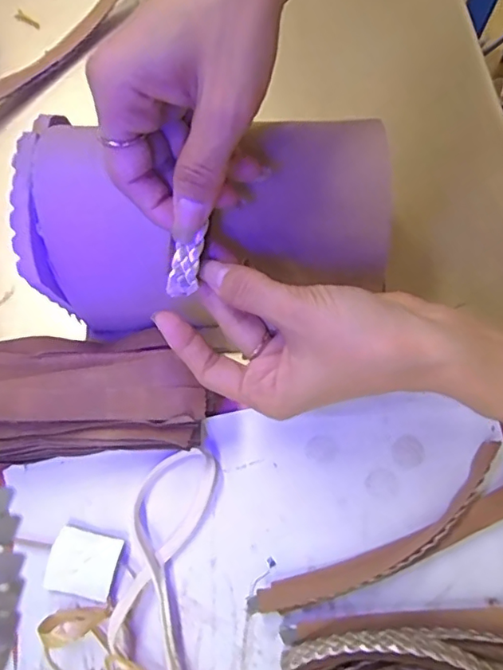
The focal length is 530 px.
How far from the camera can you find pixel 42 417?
0.323 m

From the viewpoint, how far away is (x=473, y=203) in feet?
1.338

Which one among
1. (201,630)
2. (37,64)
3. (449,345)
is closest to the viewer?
(449,345)

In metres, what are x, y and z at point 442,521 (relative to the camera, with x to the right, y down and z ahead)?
(0.115, 0.113, 0.305)

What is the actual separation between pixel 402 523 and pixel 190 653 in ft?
0.490

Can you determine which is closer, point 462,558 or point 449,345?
point 449,345

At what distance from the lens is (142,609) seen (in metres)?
0.320

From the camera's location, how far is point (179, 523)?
332mm

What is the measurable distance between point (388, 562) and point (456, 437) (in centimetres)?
9.2

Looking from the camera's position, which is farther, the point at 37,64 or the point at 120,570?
the point at 37,64

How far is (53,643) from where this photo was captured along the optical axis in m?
0.298

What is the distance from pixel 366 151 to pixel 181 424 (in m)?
0.184

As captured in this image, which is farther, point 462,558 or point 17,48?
point 17,48

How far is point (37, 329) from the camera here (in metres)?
0.389

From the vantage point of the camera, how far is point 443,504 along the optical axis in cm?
32.0

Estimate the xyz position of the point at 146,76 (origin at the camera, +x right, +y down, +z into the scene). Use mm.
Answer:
(-40, -100, 220)

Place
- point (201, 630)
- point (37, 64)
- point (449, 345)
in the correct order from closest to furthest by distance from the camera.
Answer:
point (449, 345) → point (201, 630) → point (37, 64)

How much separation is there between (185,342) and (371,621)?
19.7 cm

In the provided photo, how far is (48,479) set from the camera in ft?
1.143

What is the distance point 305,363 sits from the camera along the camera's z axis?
0.800ft

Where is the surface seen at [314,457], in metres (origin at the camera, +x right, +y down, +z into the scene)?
(0.041, 0.081, 0.341)

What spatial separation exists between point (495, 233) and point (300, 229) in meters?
0.188

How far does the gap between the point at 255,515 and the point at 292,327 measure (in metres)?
0.154
